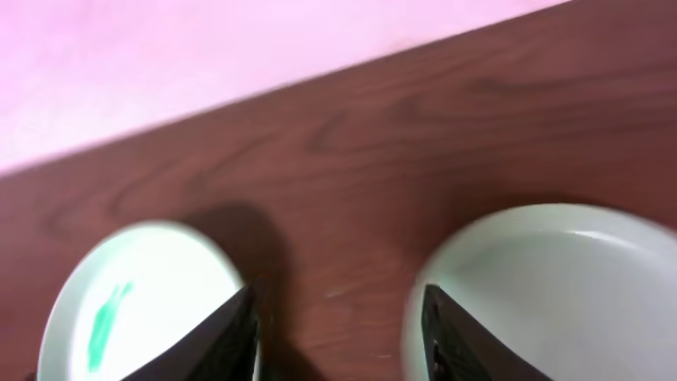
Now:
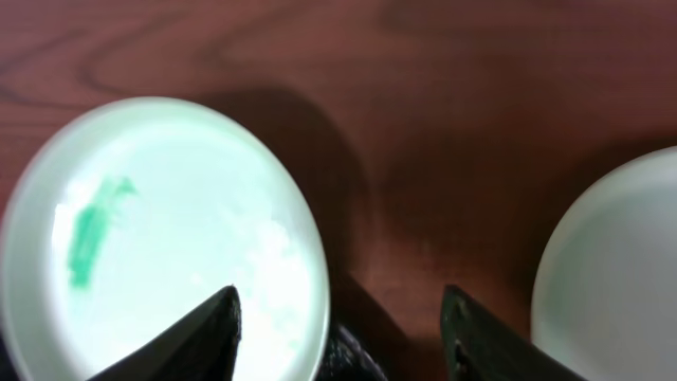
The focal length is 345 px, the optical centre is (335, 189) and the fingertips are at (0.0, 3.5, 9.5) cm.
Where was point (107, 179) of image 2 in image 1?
[117, 286]
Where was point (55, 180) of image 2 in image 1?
[81, 289]
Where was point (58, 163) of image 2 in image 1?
[84, 277]
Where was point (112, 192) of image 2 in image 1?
[119, 294]
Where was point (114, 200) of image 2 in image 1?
[119, 300]
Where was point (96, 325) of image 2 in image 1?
out of view
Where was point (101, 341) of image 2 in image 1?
out of view
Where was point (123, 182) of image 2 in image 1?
[125, 287]
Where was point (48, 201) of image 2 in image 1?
[75, 305]
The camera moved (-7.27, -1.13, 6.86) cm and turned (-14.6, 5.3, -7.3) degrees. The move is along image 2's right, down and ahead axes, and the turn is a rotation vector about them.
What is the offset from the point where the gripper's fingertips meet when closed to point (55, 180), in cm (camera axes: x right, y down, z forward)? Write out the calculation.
In image 1: (81, 289)
Lens distortion: small
Corrected for the turn = (81, 289) rotated by (14.6, -5.3, 7.3) degrees = (31, 166)
Shift in x = 31 - 55 = -24 px
Pixels from centre = 31 - 335 = -304 px
Depth = (focal length * move right - pixels from centre * move ahead) / shift = (345 * (-7.27) - (-304) * 6.86) / (-24) = (-2508.15 - (-2085.44)) / (-24) = -422.71 / (-24) = 17.6 cm
Right of the camera ~ -14.5 cm
Down from the camera ~ -0.4 cm
From the fingertips = (right, down, depth) - fingertips = (-14.5, -0.4, 17.6) - (0.0, 3.5, 9.5) = (-14.5, -3.9, 8.1) cm
Would the fingertips close on that exact spot? no
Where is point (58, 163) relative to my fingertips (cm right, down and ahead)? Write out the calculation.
In image 1: (84, 277)
Lens distortion: small, but the parallax is too slight for a reliable depth
Depth ~ 17.4 cm
Right of the camera ~ -14.2 cm
Down from the camera ~ -1.3 cm
From the fingertips = (right, down, depth) - fingertips = (-14.2, -1.3, 17.4) - (0.0, 3.5, 9.5) = (-14.2, -4.8, 7.9) cm
Would the fingertips close on that exact spot? no
